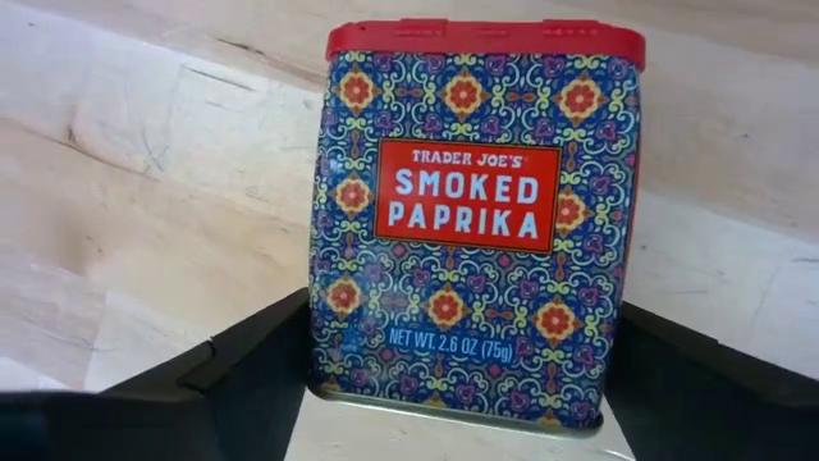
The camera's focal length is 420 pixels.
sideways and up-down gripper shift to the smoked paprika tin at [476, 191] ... Right: 0 cm; up: 4 cm
